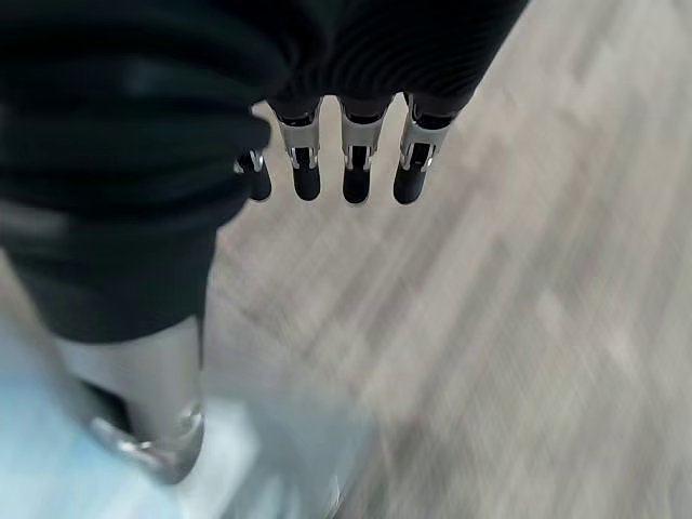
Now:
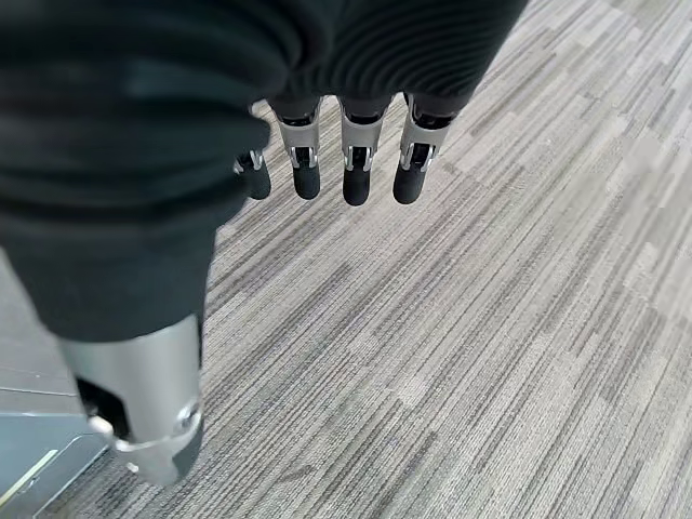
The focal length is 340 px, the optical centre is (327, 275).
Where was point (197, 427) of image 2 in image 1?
on the gripper
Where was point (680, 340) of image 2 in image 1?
out of view
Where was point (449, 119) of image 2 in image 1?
on the gripper
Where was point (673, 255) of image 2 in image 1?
out of view
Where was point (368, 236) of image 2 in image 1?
[534, 227]
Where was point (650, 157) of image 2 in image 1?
out of view
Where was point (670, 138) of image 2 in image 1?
out of view
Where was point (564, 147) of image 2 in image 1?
out of view
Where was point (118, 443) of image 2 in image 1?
on the gripper
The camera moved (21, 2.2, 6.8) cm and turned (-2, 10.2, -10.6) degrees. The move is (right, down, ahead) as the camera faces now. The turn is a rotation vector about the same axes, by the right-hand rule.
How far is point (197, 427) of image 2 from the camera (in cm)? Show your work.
In image 1: it moves with the camera, so can't triangulate
Estimated depth: about 7.5 cm
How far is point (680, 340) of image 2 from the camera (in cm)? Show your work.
In image 1: out of view, so can't triangulate
Estimated depth: about 60.2 cm
